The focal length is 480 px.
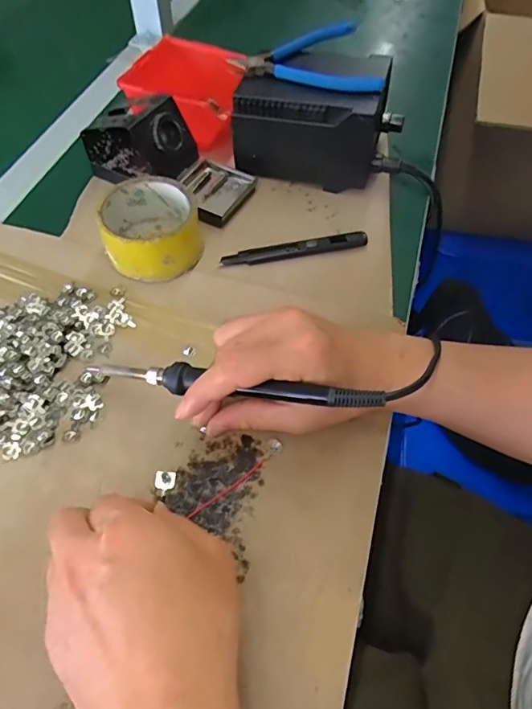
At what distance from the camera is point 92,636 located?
217 millimetres

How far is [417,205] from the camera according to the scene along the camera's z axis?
0.502 meters

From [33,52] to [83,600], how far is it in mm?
1549

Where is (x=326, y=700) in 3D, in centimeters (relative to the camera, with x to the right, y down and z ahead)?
(3.4, 19.5, 26.9)

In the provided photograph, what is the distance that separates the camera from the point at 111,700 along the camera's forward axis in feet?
0.670

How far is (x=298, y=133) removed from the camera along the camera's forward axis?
0.456 meters

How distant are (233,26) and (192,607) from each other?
76.3cm

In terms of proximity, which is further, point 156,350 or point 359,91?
point 359,91

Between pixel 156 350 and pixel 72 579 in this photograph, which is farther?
pixel 156 350

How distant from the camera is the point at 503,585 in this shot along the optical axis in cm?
45.9

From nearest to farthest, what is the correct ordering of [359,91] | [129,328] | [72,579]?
[72,579]
[129,328]
[359,91]

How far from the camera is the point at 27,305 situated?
15.74 inches

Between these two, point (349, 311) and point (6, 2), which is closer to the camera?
point (349, 311)

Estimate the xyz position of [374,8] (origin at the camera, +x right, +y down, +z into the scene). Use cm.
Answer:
(17.3, -54.8, 75.7)

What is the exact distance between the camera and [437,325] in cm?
70.2

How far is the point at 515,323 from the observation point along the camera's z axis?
1.299m

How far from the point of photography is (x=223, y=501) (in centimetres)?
32.3

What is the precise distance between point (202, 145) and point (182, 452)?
345mm

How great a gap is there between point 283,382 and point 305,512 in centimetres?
9.1

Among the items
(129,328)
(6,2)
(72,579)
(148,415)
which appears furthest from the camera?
(6,2)

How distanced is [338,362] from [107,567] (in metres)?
0.172

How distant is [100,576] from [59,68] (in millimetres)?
1569

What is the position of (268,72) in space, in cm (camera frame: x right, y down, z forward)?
(0.3, -27.1, 46.0)
